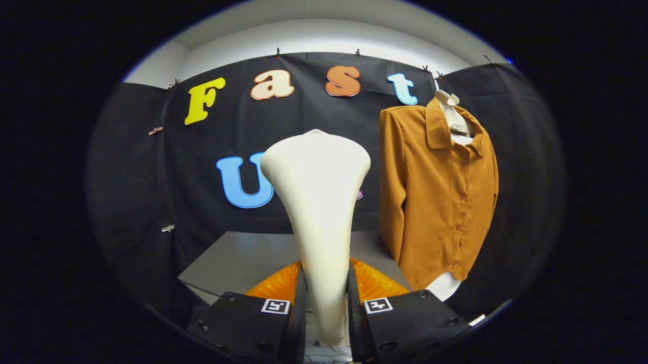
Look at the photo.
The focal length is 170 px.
For this image, determine the depth of the spot at pixel (209, 254). No need to be exact.
353 millimetres
Give me the depth of the spot at pixel (302, 206). No need to be exact.
108 millimetres
I'm wondering how far the spot at pixel (391, 246) is from the spot at pixel (281, 291). No need to be exact.
344 millimetres
Please report how much more distance separates the camera from the spot at pixel (189, 180) than from the spot at pixel (442, 238). No need to be exact.
390 millimetres
